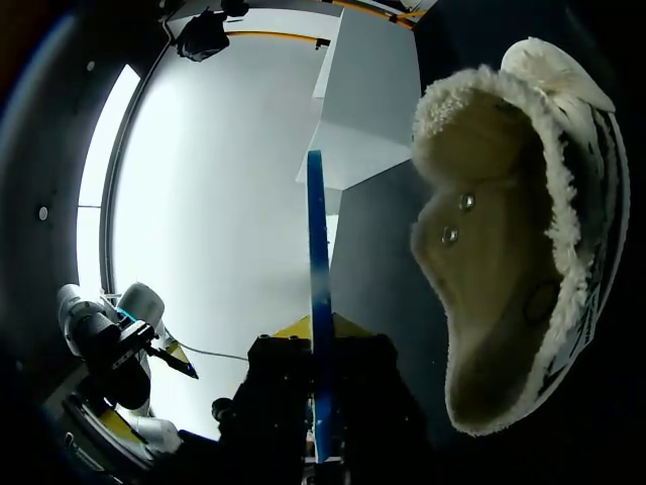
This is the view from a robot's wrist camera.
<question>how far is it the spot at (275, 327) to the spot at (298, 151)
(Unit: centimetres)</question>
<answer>Roughly 129.4 cm.</answer>
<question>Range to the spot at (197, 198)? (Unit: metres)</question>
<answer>Roughly 1.290 m.</answer>
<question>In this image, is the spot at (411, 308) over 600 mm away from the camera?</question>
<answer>No.</answer>
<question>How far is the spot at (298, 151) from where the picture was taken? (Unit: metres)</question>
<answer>Roughly 1.378 m.</answer>
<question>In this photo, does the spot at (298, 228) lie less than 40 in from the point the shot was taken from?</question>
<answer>No.</answer>
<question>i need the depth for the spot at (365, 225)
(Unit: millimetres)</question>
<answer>Roughly 412 mm.</answer>
